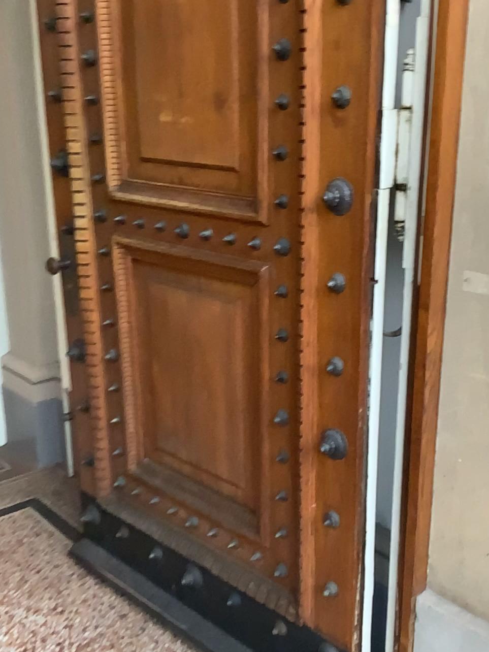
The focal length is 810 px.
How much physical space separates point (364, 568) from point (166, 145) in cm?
117

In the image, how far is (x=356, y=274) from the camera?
1705 mm

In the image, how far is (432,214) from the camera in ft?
5.34

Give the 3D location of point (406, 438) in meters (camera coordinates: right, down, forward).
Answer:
(0.35, 0.25, 1.75)

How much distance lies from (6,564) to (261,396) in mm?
1259

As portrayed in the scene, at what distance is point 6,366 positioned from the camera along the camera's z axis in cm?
361

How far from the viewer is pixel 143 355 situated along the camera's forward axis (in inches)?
94.3

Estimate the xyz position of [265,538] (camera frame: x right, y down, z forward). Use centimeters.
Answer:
(6, 56, 213)

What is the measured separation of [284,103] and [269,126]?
0.07 m

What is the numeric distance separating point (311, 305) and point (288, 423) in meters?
0.33

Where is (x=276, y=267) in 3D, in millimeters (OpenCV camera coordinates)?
(76, -136, 1899)

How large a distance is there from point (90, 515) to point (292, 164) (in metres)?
1.74

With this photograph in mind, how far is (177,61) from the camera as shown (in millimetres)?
2034

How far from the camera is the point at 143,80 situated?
7.04 ft

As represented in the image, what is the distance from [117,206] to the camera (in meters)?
2.30

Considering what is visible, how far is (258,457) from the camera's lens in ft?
6.89

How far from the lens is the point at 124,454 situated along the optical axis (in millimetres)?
2526
